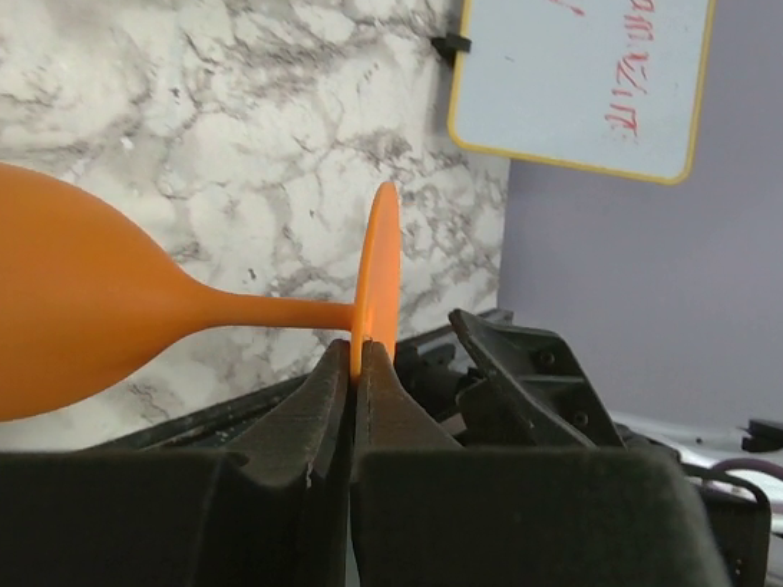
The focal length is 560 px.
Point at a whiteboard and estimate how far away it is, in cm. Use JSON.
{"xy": [588, 26], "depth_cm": 60.7}
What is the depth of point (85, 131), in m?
0.297
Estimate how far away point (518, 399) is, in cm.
20.5
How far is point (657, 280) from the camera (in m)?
0.782
